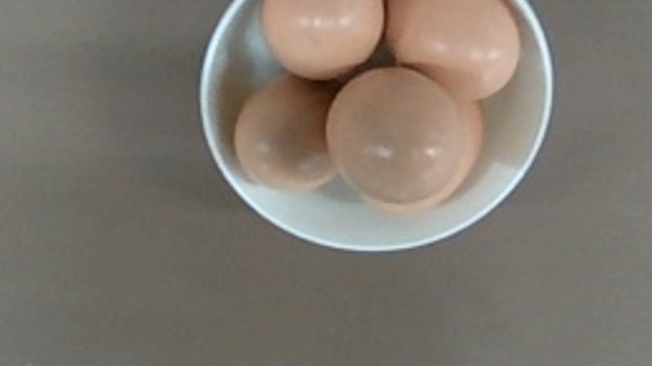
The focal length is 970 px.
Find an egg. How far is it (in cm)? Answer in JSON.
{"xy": [322, 13], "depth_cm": 31.4}
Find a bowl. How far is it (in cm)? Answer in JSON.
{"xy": [329, 214], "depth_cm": 36.0}
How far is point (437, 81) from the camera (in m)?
0.33
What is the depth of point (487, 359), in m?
0.43
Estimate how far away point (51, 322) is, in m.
0.42
